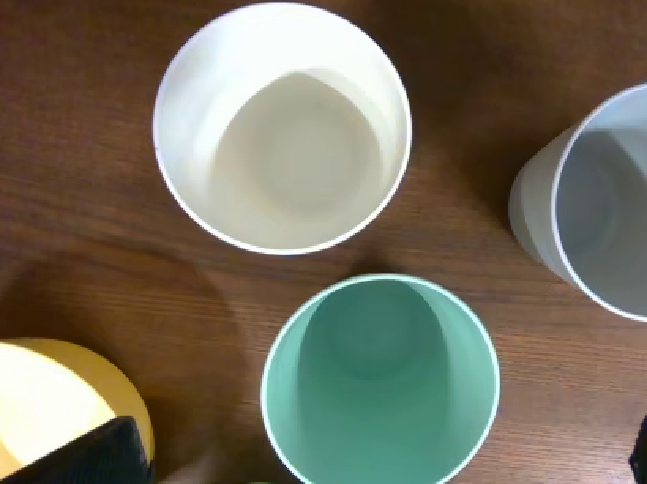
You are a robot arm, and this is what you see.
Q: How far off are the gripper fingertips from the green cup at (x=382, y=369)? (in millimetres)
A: 154 mm from the fingertips.
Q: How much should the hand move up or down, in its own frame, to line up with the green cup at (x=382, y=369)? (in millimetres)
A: You'd move 84 mm down.
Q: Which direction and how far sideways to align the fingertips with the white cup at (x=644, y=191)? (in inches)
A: It comes to 4.4 in to the right.
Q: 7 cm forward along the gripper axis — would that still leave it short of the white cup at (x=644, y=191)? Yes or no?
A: Yes.
